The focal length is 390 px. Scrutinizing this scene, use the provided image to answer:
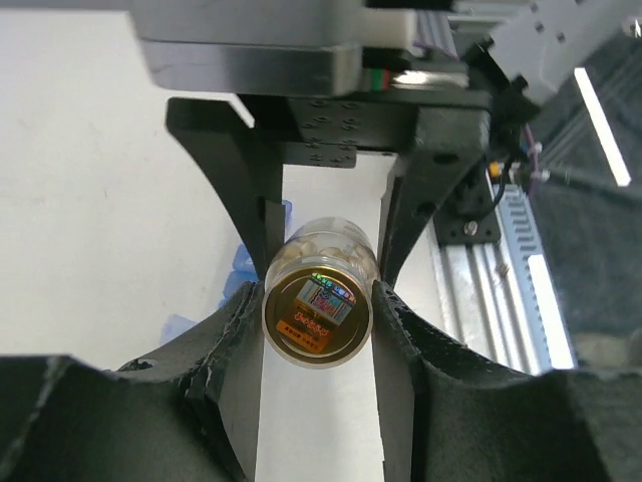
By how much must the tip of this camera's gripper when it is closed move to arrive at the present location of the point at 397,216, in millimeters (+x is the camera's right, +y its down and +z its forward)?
(30, -29, 6)

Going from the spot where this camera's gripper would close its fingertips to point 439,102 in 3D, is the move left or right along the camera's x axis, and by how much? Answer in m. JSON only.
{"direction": "right", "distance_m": 0.034}

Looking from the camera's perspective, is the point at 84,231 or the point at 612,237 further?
the point at 612,237

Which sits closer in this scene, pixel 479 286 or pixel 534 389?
pixel 534 389

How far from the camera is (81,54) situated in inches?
19.24

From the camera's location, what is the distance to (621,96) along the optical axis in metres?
0.526

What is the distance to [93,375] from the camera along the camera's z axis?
3.3cm

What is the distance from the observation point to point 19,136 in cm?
43.8

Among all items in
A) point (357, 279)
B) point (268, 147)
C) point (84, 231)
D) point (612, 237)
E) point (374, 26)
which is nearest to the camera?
point (374, 26)

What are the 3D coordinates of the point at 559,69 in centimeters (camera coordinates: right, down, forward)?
(18.6, -13.7, 30.3)

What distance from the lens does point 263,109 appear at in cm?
14.8

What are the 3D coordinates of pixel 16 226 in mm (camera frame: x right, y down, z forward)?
(-312, -19, 398)

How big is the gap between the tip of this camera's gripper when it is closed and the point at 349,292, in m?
0.017

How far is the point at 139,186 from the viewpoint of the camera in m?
0.424

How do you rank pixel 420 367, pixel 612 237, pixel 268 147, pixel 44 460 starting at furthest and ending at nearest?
pixel 612 237, pixel 268 147, pixel 420 367, pixel 44 460

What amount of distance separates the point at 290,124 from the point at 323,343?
8.5cm

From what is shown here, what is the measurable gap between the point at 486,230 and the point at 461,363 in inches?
15.18

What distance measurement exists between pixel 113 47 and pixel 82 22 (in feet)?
0.208

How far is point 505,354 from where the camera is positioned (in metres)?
0.384

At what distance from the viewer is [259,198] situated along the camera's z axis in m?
0.160

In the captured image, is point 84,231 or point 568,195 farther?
point 568,195

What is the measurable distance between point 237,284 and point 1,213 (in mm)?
265

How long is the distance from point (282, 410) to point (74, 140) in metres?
0.467

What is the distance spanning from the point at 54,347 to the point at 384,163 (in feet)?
1.257

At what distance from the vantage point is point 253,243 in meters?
0.175

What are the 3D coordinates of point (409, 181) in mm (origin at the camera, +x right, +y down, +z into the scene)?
(31, -22, 137)

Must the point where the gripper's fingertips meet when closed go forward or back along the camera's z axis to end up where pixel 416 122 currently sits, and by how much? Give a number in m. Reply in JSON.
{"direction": "back", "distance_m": 0.030}
